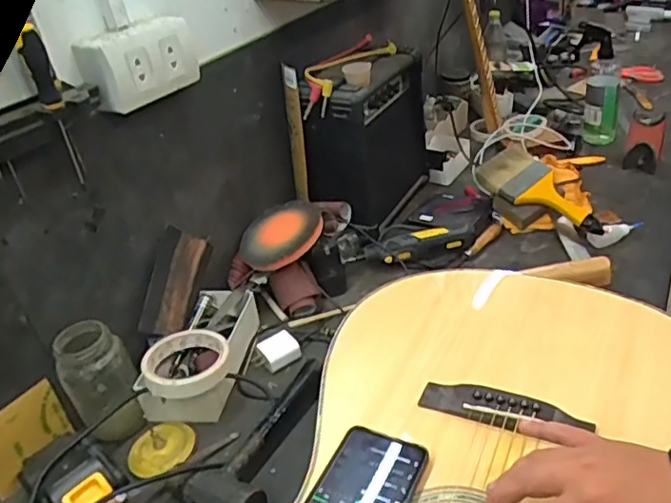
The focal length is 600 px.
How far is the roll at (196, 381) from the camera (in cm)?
68.8
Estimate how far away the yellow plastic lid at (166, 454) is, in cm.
66.5
